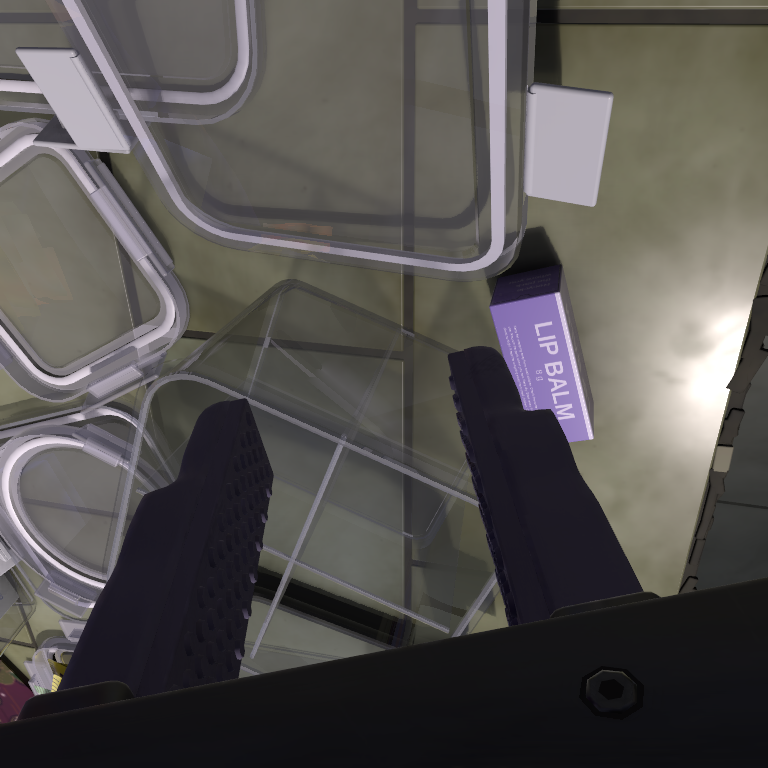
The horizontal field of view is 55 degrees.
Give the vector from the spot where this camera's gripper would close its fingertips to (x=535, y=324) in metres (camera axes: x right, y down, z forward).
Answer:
(0.061, -0.028, 0.116)

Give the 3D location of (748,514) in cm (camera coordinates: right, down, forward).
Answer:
(56.1, 20.1, 112.8)

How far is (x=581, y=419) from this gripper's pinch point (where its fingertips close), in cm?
15.5

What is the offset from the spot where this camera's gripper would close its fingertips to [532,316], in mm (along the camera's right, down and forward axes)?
(60, -31, 115)

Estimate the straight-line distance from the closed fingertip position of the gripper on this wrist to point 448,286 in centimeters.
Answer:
15.8

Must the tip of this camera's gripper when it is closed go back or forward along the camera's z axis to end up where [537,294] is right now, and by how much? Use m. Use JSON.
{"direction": "forward", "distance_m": 0.112}

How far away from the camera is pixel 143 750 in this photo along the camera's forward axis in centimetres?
6.1

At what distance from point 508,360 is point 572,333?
0.085 ft

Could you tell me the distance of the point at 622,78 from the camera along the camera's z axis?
247mm

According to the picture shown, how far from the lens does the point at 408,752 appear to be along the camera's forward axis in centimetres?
5.5

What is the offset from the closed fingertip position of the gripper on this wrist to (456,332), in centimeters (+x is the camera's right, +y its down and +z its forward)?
(3.6, -2.8, 15.7)

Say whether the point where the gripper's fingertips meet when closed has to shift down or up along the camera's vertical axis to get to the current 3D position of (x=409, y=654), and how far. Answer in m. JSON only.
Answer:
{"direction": "down", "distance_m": 0.017}

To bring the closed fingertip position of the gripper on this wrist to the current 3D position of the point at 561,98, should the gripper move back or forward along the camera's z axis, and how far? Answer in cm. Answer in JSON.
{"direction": "forward", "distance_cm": 4.3}

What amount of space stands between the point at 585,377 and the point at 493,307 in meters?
0.054

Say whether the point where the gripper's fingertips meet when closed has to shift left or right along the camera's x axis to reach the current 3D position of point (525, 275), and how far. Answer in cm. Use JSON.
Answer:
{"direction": "right", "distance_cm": 6.1}

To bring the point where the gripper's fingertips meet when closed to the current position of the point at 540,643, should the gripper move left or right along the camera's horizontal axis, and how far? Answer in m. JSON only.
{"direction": "right", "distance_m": 0.019}

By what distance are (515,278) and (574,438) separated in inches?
2.64

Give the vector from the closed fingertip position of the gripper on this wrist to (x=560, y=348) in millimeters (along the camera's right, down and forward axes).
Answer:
(71, -20, 119)

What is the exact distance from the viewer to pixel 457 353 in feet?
0.476

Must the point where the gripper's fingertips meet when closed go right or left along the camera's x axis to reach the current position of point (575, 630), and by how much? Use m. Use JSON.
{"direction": "right", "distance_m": 0.022}
